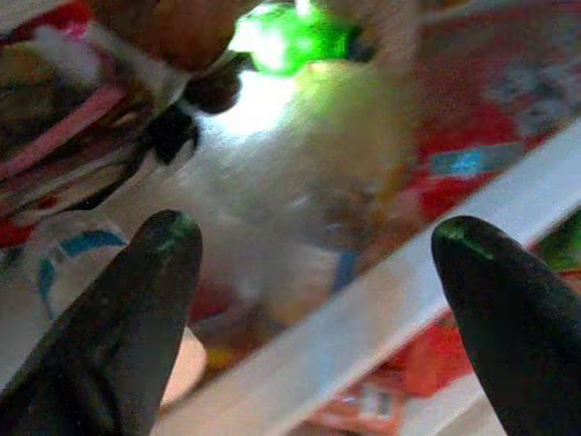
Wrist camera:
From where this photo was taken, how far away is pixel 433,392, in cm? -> 29.9 cm
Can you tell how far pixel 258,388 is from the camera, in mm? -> 139 mm
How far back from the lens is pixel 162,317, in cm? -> 7.3 cm
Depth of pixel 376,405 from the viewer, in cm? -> 28.4 cm
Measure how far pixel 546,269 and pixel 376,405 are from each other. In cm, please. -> 25.4 cm
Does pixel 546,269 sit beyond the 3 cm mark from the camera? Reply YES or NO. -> YES
